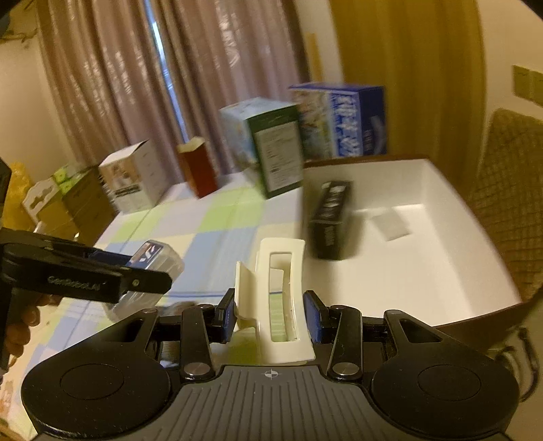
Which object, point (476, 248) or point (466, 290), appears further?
point (466, 290)

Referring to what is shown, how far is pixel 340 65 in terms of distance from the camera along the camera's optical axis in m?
0.533

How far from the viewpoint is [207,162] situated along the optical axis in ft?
2.100

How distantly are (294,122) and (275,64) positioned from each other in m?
0.990

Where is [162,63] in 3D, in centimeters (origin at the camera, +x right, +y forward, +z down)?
(-62.9, 112.7, -99.6)

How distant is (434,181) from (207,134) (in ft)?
4.484

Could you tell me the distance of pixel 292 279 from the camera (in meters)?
0.143

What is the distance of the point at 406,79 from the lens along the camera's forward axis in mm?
528

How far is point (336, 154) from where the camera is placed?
23.30 inches

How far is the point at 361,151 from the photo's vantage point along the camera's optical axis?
1.659 feet

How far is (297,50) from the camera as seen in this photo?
111.3 centimetres

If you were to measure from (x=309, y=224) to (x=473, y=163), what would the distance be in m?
0.755

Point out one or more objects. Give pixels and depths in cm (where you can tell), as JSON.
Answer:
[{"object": "cream hair clip", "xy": [280, 299]}, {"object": "black box", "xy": [331, 220], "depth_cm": 36.1}, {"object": "small clear case", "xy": [390, 222]}]

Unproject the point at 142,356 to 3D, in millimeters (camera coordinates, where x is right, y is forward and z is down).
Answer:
(-35, 58, 33)

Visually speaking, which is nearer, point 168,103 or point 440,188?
point 440,188

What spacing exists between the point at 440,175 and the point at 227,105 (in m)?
1.316

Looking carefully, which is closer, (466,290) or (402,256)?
(466,290)

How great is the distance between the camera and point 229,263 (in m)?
0.458
